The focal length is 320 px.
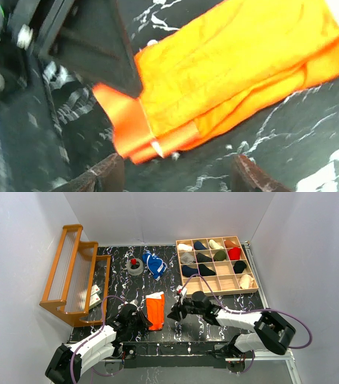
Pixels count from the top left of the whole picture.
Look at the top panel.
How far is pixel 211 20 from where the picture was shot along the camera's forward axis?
253 mm

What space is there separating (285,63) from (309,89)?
31 mm

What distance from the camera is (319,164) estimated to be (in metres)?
0.205

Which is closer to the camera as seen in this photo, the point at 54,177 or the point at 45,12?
the point at 45,12

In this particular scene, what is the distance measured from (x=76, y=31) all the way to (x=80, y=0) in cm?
2.1

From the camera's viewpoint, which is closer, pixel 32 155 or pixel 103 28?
pixel 103 28

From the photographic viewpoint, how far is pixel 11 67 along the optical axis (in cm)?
35.4

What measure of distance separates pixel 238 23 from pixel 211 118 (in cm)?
7.3

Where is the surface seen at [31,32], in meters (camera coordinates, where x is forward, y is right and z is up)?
(0.213, -0.087, 0.039)

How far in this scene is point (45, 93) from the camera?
331 millimetres

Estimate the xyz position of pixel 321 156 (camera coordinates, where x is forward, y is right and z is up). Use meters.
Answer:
(0.207, 0.103, -0.041)

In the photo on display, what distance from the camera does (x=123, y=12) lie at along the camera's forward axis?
0.324 meters

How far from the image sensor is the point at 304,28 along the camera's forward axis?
21.2 centimetres

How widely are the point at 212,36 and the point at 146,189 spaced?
129mm

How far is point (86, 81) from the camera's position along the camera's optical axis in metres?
0.311

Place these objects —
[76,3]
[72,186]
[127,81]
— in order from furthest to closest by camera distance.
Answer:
[127,81]
[76,3]
[72,186]

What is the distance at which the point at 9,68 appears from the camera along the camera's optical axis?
0.355 m

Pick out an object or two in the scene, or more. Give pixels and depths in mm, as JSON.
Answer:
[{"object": "orange strip", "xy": [248, 67], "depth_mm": 222}]
